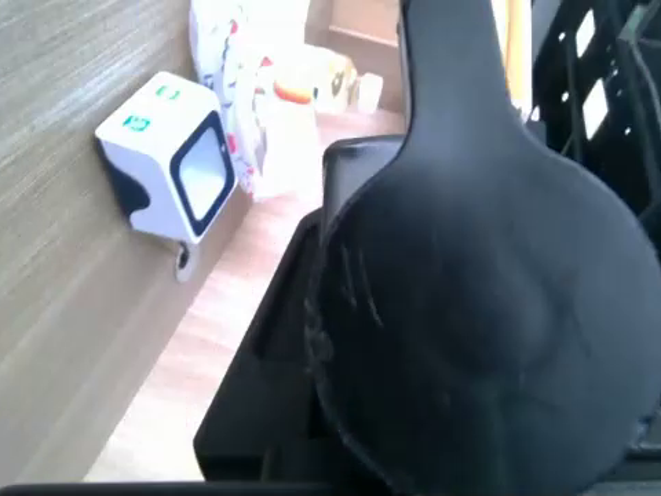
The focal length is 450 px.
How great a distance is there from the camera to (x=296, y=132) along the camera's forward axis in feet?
1.93

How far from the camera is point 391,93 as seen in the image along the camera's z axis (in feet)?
3.00

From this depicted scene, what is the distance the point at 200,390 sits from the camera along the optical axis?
526 millimetres

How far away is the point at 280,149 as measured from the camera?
574 millimetres

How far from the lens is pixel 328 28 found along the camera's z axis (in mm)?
867

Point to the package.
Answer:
[248, 94]

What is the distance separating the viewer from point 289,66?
45.3 cm

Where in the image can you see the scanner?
(170, 174)

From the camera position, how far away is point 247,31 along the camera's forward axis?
422 mm

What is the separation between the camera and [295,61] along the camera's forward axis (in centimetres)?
45.5
